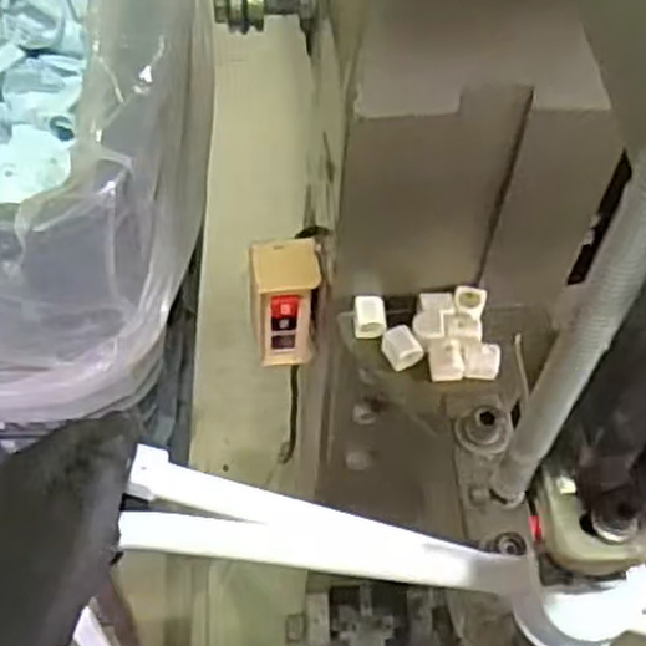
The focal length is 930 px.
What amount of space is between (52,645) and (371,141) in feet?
0.999

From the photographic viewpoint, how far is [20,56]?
71.6 centimetres

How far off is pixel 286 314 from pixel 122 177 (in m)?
0.249

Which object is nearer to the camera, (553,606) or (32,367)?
(553,606)

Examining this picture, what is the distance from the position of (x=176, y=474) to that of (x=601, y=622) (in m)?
0.190

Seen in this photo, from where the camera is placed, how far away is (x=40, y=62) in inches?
28.50

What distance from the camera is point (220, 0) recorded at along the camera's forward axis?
631mm

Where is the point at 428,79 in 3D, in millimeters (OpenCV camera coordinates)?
(54, -124, 482)

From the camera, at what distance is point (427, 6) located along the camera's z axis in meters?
0.457

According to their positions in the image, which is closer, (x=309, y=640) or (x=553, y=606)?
(x=553, y=606)

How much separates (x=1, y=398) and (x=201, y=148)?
0.778 feet

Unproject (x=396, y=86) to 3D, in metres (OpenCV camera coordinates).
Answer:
(0.038, -0.122, 0.488)

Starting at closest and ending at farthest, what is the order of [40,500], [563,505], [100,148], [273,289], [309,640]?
[563,505]
[40,500]
[100,148]
[273,289]
[309,640]

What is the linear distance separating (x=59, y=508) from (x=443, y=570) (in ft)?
0.519

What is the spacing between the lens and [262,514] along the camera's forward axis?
15.96 inches

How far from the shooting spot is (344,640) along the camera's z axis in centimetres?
121.1

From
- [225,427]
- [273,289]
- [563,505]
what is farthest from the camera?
[225,427]

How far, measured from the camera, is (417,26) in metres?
0.464

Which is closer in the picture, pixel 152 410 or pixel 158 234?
pixel 158 234

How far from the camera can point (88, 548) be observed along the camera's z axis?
35.7cm

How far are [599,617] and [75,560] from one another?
0.684 feet

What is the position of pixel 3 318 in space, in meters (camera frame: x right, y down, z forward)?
(-0.183, -0.003, 0.525)

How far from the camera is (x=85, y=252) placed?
0.481 m
